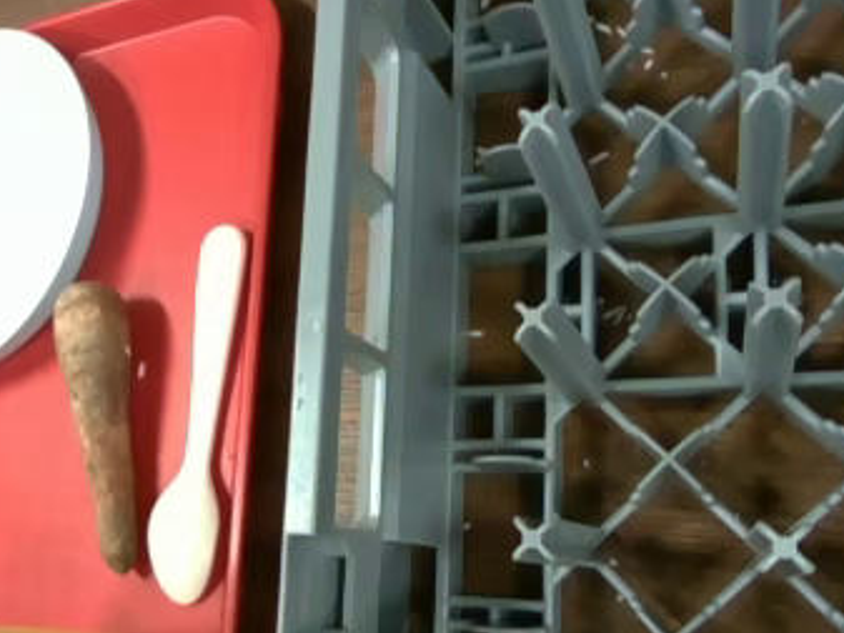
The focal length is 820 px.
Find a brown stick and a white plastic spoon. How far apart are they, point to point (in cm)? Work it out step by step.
Brown stick: pixel (91, 313), depth ≈ 34.2 cm
White plastic spoon: pixel (186, 519), depth ≈ 33.0 cm
Gap in the image plane ≈ 9.5 cm
Depth gap = 34.2 − 33.0 = 1.2 cm
Total distance = √(gap in the image plane² + depth gap²) = √(9.5² + 1.2²) = 9.6 cm
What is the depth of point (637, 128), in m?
0.267
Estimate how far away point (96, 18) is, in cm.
39.8
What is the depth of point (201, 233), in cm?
36.1
